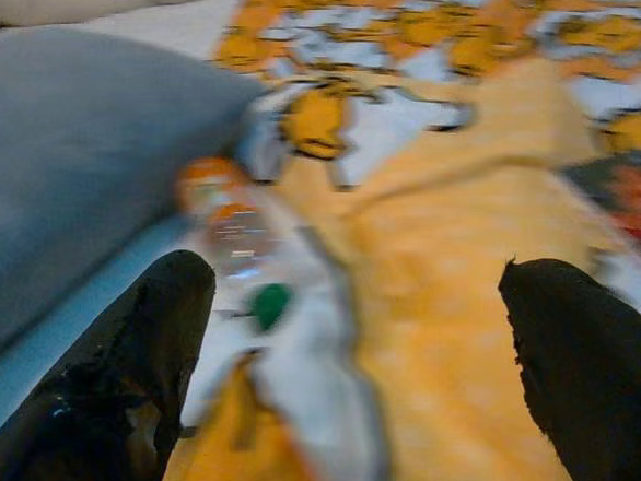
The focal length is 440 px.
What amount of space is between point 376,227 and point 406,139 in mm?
106

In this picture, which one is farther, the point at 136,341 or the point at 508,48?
the point at 508,48

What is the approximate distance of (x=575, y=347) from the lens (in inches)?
2.95

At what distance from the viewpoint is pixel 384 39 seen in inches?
25.36

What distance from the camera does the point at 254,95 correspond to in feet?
1.300

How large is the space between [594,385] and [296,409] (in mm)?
153

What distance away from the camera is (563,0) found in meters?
0.657

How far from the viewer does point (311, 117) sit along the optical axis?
39.8cm

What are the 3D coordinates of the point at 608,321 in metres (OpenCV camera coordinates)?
(0.046, 0.013, 0.071)

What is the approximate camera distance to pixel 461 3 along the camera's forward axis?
72.5cm

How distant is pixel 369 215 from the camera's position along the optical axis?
29.9 centimetres

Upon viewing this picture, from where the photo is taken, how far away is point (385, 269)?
0.259m

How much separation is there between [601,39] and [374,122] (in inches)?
14.10

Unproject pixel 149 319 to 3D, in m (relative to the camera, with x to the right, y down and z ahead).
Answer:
(-0.028, 0.013, 0.072)

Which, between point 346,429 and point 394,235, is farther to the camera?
point 394,235

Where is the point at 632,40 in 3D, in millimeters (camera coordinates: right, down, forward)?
(365, -233, 514)

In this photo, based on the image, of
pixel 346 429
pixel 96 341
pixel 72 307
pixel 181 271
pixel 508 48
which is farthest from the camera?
pixel 508 48

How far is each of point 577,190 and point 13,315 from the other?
38.1cm

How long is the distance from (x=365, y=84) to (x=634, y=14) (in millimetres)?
422

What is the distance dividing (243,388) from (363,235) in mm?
120

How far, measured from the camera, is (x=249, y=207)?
326 millimetres

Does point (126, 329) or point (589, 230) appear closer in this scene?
point (126, 329)

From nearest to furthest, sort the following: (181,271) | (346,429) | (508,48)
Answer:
(181,271), (346,429), (508,48)
